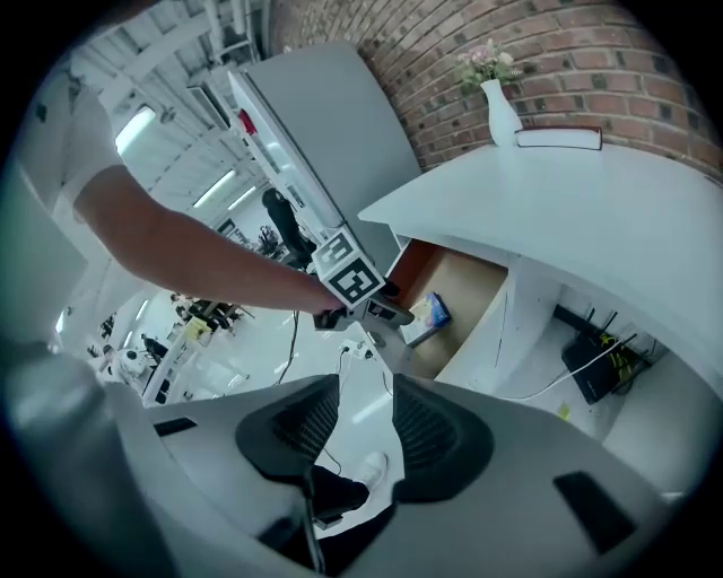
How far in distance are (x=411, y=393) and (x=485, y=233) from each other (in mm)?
168

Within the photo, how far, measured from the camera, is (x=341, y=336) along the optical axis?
4.224 feet

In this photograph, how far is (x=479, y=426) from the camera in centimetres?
4.4

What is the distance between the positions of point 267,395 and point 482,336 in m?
0.31

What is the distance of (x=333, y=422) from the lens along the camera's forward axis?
0.308ft

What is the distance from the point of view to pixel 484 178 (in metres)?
0.24

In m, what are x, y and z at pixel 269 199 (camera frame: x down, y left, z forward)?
(-0.916, 0.930, 1.436)

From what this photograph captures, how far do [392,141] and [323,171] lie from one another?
1.265 ft

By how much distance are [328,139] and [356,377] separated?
1250 millimetres

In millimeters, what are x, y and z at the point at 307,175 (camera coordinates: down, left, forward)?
(-494, 236, 621)

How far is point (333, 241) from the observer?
0.764 ft

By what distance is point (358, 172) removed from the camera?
26.80 inches

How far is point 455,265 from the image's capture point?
1.412 ft

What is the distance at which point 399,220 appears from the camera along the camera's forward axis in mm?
278

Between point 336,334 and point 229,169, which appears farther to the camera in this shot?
point 229,169

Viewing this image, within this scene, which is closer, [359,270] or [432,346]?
[359,270]

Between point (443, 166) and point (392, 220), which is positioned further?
point (443, 166)

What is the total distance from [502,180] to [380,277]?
0.27 m

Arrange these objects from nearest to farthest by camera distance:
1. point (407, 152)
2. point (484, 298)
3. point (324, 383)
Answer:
point (324, 383) → point (484, 298) → point (407, 152)

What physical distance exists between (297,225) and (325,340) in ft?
4.08

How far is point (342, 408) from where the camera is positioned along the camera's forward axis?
2.920ft

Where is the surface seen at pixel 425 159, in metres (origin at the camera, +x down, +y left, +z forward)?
(-0.739, -0.344, 0.780)

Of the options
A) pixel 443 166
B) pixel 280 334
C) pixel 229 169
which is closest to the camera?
pixel 443 166
